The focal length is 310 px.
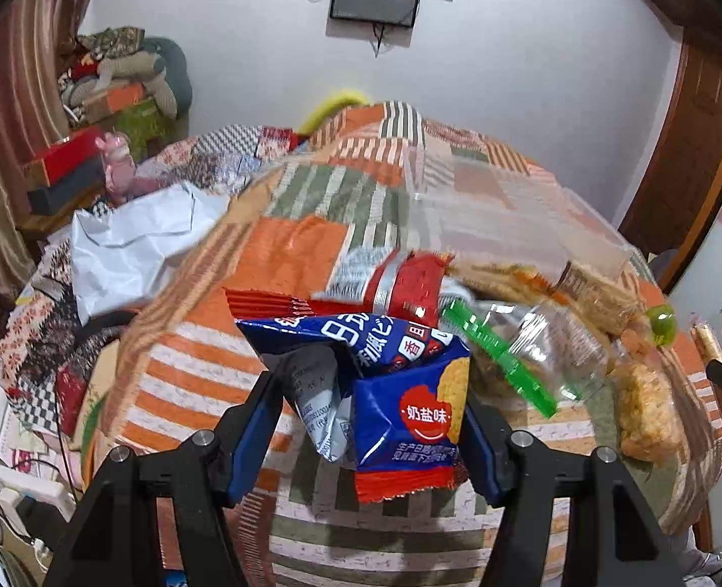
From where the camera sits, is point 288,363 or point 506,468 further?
point 288,363

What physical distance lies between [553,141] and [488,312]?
193.8cm

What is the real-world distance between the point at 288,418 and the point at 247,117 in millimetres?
1690

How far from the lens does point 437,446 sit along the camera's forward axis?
80 mm

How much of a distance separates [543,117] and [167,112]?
204.4 centimetres

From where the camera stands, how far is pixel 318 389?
91mm

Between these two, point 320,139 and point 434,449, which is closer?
point 434,449

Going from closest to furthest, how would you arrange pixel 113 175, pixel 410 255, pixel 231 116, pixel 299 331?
1. pixel 299 331
2. pixel 410 255
3. pixel 113 175
4. pixel 231 116

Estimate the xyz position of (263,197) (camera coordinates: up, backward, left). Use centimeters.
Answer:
(12.6, -38.0, 12.8)

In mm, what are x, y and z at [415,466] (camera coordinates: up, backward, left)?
(-52, -81, -16)

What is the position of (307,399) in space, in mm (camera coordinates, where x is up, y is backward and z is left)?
(-33, -92, 17)

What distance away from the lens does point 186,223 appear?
53.9 centimetres

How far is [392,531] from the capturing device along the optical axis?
118mm

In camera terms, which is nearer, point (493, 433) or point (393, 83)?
point (493, 433)

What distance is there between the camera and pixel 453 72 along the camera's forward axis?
4.060 ft

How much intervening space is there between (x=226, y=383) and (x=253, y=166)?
88.5cm

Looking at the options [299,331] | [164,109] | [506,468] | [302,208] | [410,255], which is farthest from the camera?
[164,109]

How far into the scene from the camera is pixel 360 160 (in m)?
0.550

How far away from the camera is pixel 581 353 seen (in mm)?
171

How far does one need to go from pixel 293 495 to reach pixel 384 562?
0.059 metres

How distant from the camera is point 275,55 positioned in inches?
45.82

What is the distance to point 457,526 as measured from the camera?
0.117 m

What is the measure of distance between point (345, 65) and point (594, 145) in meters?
1.611
